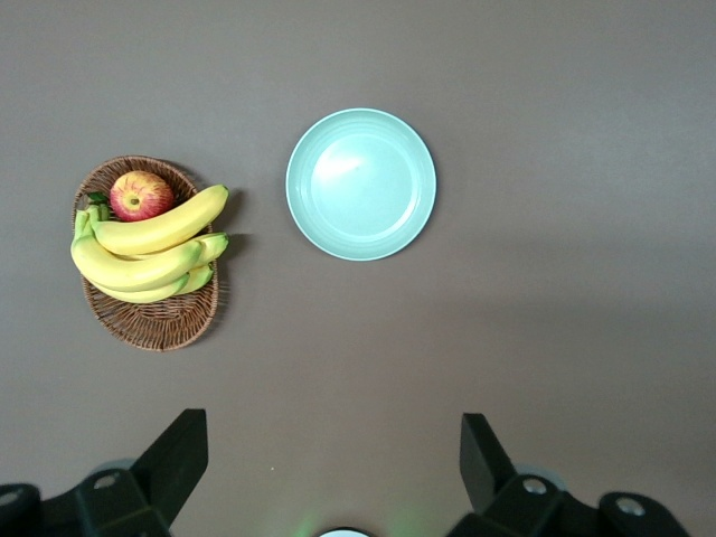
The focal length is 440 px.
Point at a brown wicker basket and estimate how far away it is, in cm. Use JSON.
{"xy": [165, 324], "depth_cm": 64.8}
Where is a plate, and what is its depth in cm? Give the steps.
Location: (361, 168)
Edges: (361, 109), (361, 260)
Size in pixels = 260 - 109 = 151 px
True size ≈ 19.7 cm
Distance = focal length × true size / size in pixels = 440 × 19.7 / 151 = 57.4 cm
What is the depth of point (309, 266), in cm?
62.3
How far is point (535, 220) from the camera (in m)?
0.583
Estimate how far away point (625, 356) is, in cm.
60.9
